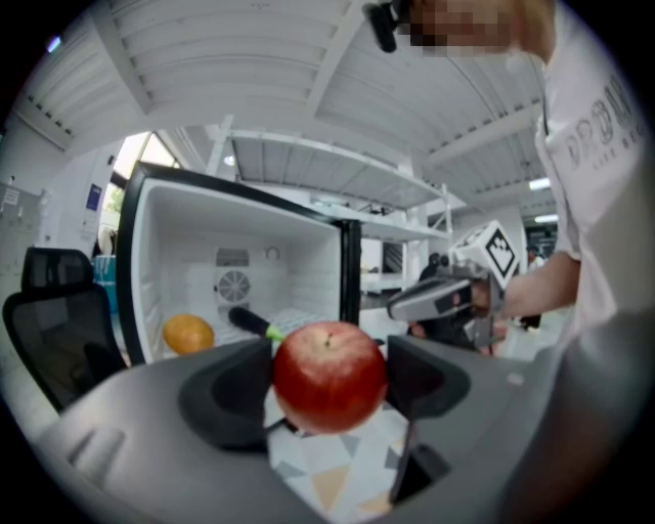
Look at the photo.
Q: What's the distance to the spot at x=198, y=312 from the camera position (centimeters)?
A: Estimated at 29 cm.
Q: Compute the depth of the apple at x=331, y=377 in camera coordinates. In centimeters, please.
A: 6 cm or so.
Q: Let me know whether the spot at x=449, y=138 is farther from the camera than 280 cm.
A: No.
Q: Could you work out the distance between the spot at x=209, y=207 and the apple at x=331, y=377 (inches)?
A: My estimate is 10 in.
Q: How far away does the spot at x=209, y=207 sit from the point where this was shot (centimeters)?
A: The spot at x=209, y=207 sits about 19 cm away.
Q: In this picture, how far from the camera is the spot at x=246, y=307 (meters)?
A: Approximately 0.39 m.
